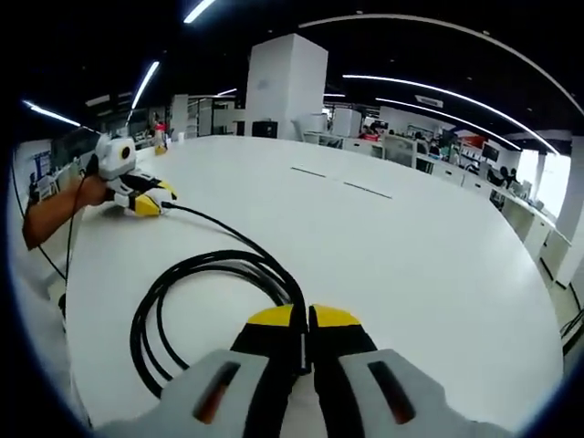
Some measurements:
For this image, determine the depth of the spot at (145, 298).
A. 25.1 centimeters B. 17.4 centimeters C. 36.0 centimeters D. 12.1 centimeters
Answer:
D
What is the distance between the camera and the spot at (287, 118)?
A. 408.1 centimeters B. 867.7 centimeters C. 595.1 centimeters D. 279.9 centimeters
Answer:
D
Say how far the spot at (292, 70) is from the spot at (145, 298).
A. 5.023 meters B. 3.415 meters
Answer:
B
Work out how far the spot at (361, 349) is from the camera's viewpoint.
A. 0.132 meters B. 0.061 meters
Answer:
B
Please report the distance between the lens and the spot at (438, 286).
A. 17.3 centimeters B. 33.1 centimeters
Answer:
A
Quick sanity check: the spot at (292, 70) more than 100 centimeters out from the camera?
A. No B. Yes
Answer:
B
